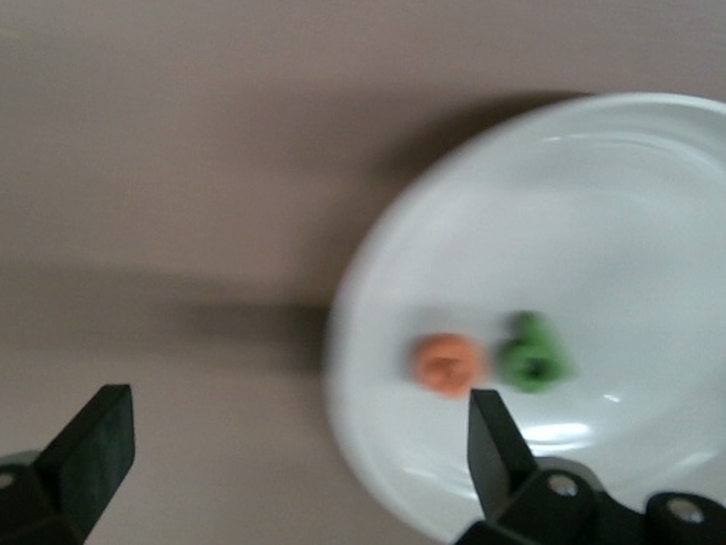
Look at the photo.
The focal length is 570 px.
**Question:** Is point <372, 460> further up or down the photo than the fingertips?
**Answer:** Point <372, 460> is further down in the photo.

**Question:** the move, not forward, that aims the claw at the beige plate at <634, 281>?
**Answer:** Lining the jaws up with the beige plate at <634, 281> requires a translation of 13 centimeters right and 2 centimeters up.

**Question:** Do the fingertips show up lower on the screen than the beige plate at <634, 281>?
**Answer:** Yes.

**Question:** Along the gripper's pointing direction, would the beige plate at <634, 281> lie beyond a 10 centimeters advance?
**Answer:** no

